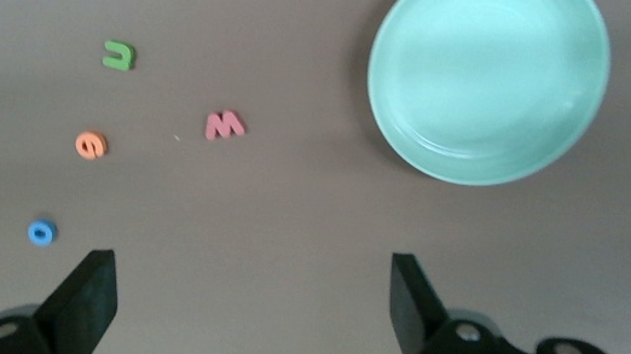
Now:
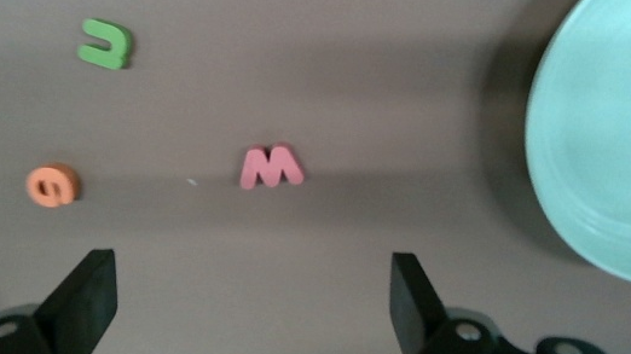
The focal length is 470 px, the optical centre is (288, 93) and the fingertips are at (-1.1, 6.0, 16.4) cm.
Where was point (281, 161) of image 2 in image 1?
[229, 120]
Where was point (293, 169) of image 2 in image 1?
[237, 126]
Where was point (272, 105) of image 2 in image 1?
[221, 86]
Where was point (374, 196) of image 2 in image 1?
[290, 140]
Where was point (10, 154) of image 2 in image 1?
[63, 126]
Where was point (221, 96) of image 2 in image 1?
[190, 82]
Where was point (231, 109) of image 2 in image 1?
[196, 90]
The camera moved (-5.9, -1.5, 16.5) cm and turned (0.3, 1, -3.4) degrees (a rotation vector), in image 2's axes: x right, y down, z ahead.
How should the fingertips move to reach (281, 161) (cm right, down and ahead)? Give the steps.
Same point in image 1: (229, 120)
Lens distortion: small
Corrected for the turn = (229, 120) rotated by (-0.3, -1, 3.4) degrees = (219, 119)
Disparity in x = 219 - 281 = -62 px
Pixels from centre = 219 - 288 = -69 px
Depth = (focal length · move right - pixels from centre · move ahead) / disparity = (470 · (-5.9) - (-69) · 16.5) / (-62) = (-2773 - (-1138.5)) / (-62) = -1634.5 / (-62) = 26.4 cm
Right of the camera = (x - centre x) · depth / focal length = (281 - 288) · 26.4 / 470 = -0.4 cm
Down from the camera = (y - centre y) · depth / focal length = (161 - 93) · 26.4 / 470 = 3.8 cm
From the fingertips = (right, down, depth) - fingertips = (-0.4, 3.8, 26.4) - (-1.1, 6.0, 16.4) = (0.7, -2.2, 10.0) cm
Between the fingers? no
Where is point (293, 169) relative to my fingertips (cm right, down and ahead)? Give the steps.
Same point in image 1: (237, 126)
Lens distortion: small
Corrected for the turn = (237, 126) rotated by (-0.3, -1, 3.4) degrees = (227, 125)
Disparity in x = 227 - 293 = -66 px
Pixels from centre = 227 - 288 = -61 px
Depth = (focal length · move right - pixels from centre · move ahead) / disparity = (470 · (-5.9) - (-61) · 16.5) / (-66) = (-2773 - (-1006.5)) / (-66) = -1766.5 / (-66) = 26.8 cm
Right of the camera = (x - centre x) · depth / focal length = (293 - 288) · 26.8 / 470 = 0.3 cm
Down from the camera = (y - centre y) · depth / focal length = (169 - 93) · 26.8 / 470 = 4.3 cm
From the fingertips = (right, down, depth) - fingertips = (0.3, 4.3, 26.8) - (-1.1, 6.0, 16.4) = (1.4, -1.7, 10.4) cm
Between the fingers? no
